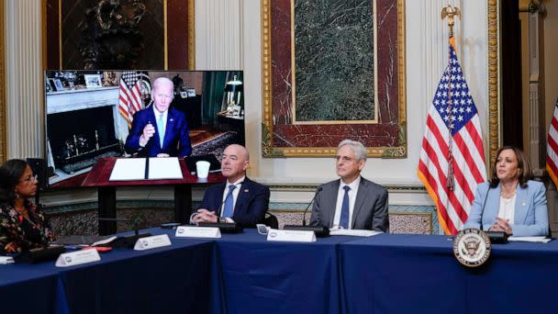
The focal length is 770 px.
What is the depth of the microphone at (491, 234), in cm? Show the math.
Opposite edges: (484, 196), (506, 241)
True size across the view ≈ 22.4 cm
Size in pixels = √((506 - 484)² + (241 - 196)²) = 50 px
Distance from the camera = focal length · true size / size in pixels = 770 · 22.4 / 50 = 345.0 cm
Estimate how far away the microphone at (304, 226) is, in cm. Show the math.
Opposite edges: (319, 187), (319, 237)
True size across the view ≈ 25.4 cm
Size in pixels = 237 - 187 = 50 px
Distance from the camera = focal length · true size / size in pixels = 770 · 25.4 / 50 = 391.2 cm
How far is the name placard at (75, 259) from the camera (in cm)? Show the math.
Opposite edges: (55, 262), (99, 254)
True size across the view ≈ 17.9 cm
Size in pixels = √((99 - 55)² + (262 - 254)²) = 45 px
Distance from the camera = focal length · true size / size in pixels = 770 · 17.9 / 45 = 306.3 cm
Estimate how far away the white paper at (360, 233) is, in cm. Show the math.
Opposite edges: (329, 231), (382, 233)
True size across the view ≈ 28.2 cm
Size in pixels = √((382 - 329)² + (233 - 231)²) = 53 px
Distance from the camera = focal length · true size / size in pixels = 770 · 28.2 / 53 = 409.7 cm
